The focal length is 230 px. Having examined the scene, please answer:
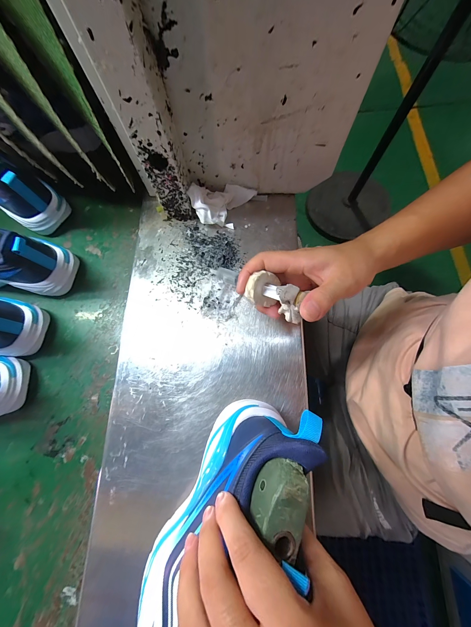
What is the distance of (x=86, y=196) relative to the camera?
1.286 ft

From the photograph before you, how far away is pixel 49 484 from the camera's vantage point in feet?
0.92

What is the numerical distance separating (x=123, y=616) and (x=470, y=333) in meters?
0.43

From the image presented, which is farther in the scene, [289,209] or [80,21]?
[289,209]

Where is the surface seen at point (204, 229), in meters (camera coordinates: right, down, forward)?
(-0.046, -0.123, 0.338)

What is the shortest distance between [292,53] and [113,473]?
1.461ft

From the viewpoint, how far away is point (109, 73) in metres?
0.18

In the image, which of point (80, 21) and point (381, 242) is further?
point (381, 242)

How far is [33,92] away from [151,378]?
320mm

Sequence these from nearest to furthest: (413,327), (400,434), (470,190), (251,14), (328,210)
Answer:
1. (251,14)
2. (470,190)
3. (400,434)
4. (413,327)
5. (328,210)

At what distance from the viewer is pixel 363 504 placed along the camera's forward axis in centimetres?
37.5

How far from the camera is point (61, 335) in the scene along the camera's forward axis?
333mm

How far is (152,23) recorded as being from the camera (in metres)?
0.18

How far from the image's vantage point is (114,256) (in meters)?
0.36

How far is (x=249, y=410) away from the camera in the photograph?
224 mm

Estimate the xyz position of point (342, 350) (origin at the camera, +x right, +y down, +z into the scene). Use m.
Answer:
(0.206, 0.072, 0.439)

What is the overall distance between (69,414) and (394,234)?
440 mm

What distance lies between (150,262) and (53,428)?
253 mm

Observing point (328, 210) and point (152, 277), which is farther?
point (328, 210)

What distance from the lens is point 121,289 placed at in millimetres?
345

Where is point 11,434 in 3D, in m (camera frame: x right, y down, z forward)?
(-0.293, 0.159, 0.300)

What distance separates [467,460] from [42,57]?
21.48 inches

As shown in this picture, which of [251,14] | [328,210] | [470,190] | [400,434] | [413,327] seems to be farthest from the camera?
[328,210]
